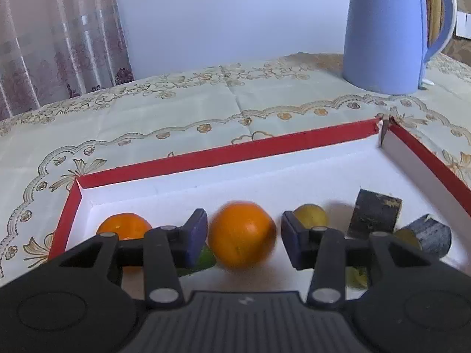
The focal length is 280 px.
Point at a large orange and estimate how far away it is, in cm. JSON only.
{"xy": [242, 232], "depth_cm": 13.9}
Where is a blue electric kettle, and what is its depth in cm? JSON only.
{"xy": [386, 52], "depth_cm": 37.9}
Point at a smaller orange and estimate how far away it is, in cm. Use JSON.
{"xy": [128, 226], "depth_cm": 16.9}
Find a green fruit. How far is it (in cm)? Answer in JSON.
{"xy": [310, 214], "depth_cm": 18.1}
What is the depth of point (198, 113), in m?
0.380
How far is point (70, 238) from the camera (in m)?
0.180
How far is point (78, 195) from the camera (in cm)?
21.2
